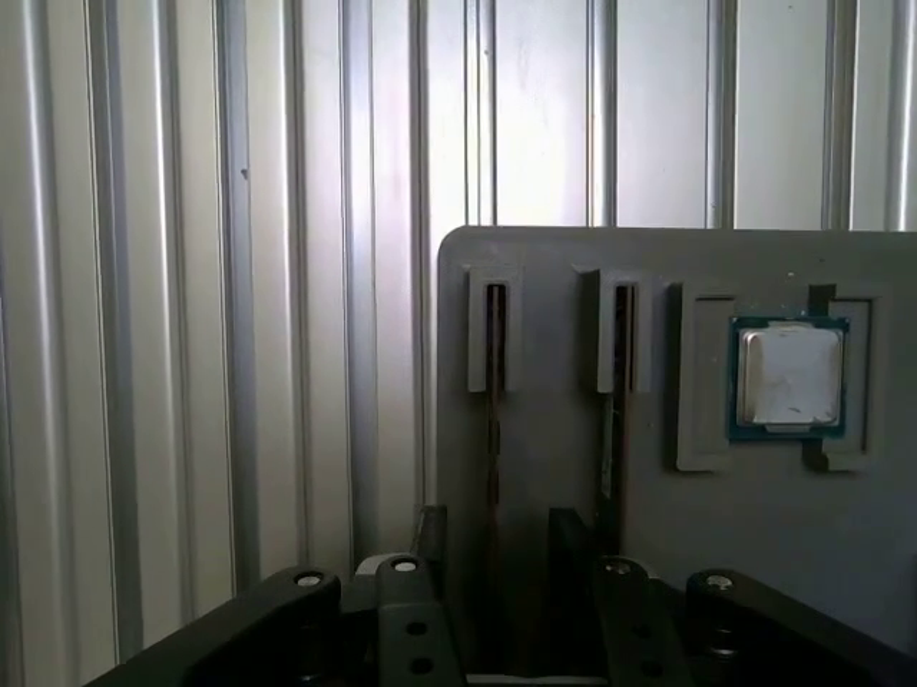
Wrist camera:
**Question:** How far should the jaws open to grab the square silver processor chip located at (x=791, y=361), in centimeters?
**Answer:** 3.2

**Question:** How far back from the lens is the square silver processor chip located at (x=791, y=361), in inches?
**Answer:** 6.6

